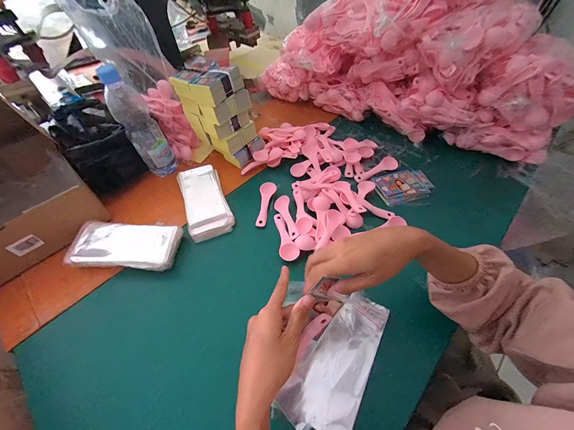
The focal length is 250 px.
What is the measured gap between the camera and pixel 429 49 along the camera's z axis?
0.50m

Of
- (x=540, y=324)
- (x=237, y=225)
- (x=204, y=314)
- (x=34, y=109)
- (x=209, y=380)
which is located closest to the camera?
(x=540, y=324)

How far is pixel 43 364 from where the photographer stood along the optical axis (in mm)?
366

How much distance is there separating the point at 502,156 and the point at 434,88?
20.9 centimetres

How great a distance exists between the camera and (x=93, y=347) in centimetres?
39.0

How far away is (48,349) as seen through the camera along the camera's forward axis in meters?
0.38

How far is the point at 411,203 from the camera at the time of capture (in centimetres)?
51.9

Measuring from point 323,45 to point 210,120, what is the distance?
1.134 feet

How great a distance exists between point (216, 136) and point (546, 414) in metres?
0.62

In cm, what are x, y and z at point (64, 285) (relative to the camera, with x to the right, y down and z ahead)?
(-40.1, 12.7, 44.7)

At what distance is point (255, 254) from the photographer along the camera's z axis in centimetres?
47.5

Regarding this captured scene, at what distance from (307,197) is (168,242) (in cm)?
28.3

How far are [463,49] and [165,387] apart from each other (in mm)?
763

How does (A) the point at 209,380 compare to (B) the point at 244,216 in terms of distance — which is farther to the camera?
(B) the point at 244,216

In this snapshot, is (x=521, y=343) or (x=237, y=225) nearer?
(x=521, y=343)

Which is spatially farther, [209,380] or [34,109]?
[34,109]

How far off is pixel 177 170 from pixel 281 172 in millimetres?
259

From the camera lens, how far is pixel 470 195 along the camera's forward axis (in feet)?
1.85

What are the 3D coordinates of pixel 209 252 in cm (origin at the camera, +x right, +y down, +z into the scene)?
(-15.1, 7.3, 48.3)

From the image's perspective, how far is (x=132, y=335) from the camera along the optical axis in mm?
407

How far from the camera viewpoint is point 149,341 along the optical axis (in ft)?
1.33

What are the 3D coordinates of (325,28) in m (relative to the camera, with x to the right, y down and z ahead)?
(0.093, -0.446, 0.594)

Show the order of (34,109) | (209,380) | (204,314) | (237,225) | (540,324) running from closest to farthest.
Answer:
1. (540,324)
2. (209,380)
3. (204,314)
4. (237,225)
5. (34,109)
